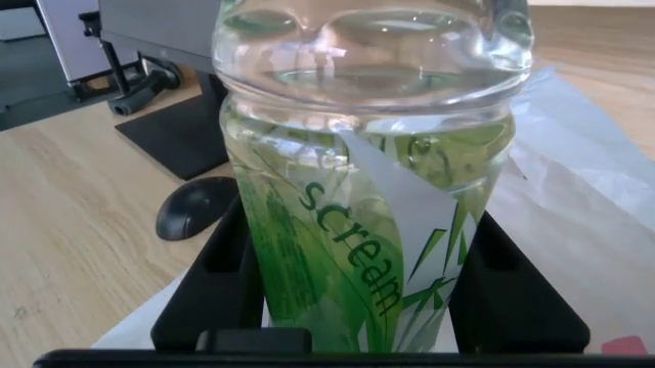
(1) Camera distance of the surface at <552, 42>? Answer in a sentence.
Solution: The surface at <552, 42> has a depth from the camera of 322 mm.
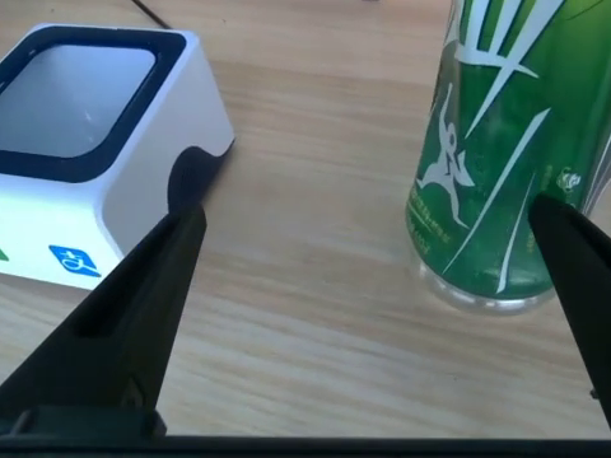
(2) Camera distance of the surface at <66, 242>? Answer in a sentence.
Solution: The surface at <66, 242> has a depth from the camera of 166 mm.
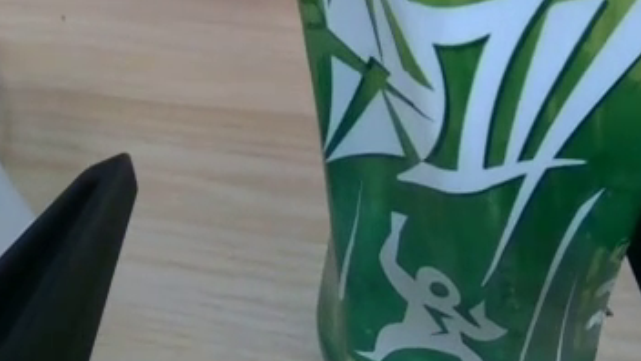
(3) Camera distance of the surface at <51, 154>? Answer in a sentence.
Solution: The surface at <51, 154> has a depth from the camera of 248 mm.
